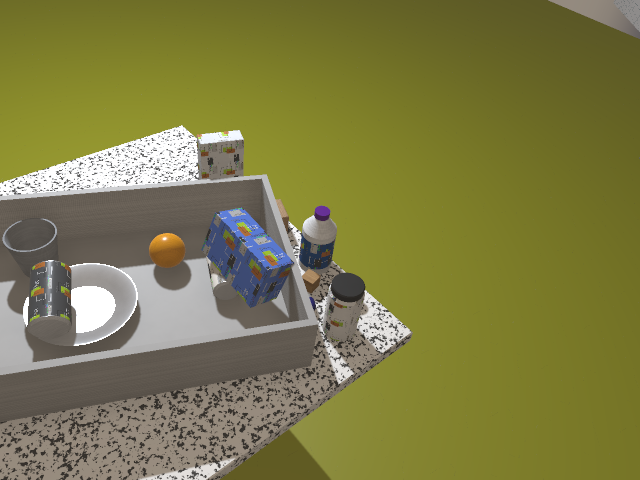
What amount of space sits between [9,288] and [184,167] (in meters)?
0.484

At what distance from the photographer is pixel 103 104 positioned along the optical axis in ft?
9.531

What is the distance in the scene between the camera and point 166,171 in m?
1.331

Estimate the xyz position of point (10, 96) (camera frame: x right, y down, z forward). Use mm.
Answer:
(-1590, -737, 2861)

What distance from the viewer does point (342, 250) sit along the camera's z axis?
2317 mm

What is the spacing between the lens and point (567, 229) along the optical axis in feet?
8.491

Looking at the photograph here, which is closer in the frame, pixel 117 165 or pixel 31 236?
pixel 31 236

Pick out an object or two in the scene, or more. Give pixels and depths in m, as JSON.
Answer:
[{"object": "bottle", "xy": [317, 241], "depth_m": 1.079}, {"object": "block", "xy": [311, 280], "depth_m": 1.091}]

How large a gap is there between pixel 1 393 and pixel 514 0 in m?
5.062

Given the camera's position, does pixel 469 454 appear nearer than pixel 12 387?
No

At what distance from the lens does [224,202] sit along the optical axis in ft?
3.853

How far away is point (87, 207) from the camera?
1.088m

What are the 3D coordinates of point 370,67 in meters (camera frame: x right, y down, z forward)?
(0.323, -1.103, 3.560)

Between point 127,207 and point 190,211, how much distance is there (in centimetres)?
12.5

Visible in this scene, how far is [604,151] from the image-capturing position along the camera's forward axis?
10.284 ft

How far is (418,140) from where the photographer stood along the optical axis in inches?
118.03

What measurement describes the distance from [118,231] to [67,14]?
311.3cm
